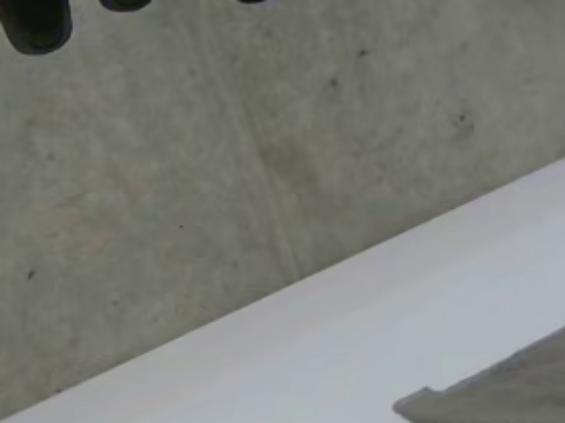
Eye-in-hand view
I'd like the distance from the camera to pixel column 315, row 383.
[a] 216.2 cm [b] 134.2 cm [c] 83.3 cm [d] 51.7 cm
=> [d] 51.7 cm
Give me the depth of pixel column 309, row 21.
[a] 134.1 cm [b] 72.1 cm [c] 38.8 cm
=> [b] 72.1 cm
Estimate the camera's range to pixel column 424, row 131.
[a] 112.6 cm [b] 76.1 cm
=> [b] 76.1 cm
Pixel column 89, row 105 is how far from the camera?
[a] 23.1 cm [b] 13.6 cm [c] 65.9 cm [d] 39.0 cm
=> [c] 65.9 cm
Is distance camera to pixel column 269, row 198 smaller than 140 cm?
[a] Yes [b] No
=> [a] Yes
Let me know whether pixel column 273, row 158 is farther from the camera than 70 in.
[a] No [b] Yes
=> [a] No
